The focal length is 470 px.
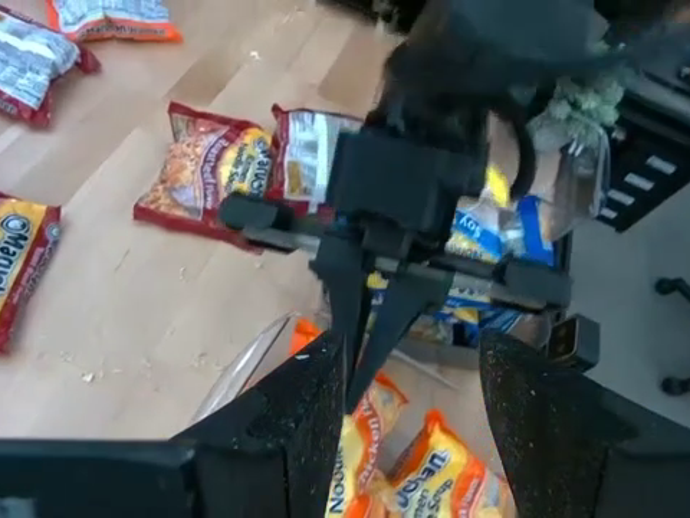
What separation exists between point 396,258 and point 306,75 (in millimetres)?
441

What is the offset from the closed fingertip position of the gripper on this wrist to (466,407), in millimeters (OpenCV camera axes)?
(97, 117, 314)

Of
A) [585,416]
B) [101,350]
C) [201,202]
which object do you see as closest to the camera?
[585,416]

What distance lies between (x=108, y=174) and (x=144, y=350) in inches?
7.32

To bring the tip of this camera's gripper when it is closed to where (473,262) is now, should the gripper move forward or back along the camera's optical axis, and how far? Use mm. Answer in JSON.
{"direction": "forward", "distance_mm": 124}

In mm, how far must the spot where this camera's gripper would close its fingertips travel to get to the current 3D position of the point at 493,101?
152

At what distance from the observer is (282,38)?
623mm

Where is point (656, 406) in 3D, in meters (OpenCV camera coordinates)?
(0.978, 0.463, 1.397)

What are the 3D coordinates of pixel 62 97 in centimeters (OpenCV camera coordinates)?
(-29.4, -16.9, 49.8)

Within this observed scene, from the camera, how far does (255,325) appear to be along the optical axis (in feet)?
1.372

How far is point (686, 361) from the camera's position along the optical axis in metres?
1.512

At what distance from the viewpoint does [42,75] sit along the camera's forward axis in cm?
47.3

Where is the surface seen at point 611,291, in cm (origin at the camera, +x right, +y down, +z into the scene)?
(94.6, 11.4, 159.7)

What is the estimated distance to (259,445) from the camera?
0.057 m

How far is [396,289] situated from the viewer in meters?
0.229

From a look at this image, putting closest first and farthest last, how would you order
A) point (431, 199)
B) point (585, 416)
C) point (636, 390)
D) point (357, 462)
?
point (585, 416) → point (431, 199) → point (357, 462) → point (636, 390)

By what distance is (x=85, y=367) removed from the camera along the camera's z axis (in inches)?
14.68

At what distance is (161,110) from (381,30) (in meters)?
0.349

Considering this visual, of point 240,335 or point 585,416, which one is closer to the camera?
point 585,416

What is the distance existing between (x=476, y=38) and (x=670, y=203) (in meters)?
2.222

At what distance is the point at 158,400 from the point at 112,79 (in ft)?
1.189

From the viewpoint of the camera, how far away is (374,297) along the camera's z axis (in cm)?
26.1

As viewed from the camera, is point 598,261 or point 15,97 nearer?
point 15,97

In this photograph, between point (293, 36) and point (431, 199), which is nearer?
point (431, 199)

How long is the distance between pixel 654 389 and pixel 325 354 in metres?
1.720

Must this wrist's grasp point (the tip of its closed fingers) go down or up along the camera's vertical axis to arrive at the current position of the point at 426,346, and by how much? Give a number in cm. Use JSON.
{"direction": "down", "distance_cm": 5.8}

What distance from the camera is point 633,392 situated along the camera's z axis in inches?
55.35
